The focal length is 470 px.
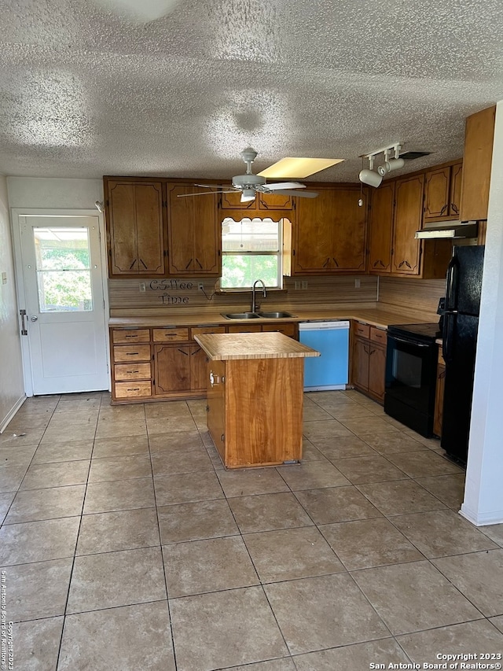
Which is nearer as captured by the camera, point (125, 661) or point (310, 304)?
point (125, 661)

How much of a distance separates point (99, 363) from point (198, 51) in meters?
4.19

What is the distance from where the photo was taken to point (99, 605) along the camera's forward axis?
2.17 m

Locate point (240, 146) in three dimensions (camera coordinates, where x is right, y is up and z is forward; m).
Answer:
(-0.09, 1.50, 3.76)

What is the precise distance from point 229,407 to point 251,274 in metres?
2.76

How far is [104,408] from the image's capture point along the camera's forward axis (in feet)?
16.5

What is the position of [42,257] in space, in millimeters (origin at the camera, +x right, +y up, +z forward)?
(-2304, 859, 5238)

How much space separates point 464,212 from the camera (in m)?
2.97

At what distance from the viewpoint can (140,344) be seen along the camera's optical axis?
5059mm

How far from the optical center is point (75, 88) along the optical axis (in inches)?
96.5

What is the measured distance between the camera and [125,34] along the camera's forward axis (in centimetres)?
183

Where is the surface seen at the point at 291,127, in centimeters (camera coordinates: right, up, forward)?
(27, 140, 320)

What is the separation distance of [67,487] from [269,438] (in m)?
1.49

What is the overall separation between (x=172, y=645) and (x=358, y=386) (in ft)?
13.2

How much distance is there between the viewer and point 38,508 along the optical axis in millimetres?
3029

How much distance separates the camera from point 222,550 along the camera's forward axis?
2.59m

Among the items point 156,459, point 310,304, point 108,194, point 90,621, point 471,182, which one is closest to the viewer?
point 90,621

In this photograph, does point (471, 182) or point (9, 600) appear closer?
point (9, 600)

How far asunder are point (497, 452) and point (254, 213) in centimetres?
369

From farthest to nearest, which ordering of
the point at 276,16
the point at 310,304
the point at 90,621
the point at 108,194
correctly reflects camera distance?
the point at 310,304 → the point at 108,194 → the point at 90,621 → the point at 276,16

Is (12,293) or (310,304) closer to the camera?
(12,293)

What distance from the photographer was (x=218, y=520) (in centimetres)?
289

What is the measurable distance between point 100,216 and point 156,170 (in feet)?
3.20
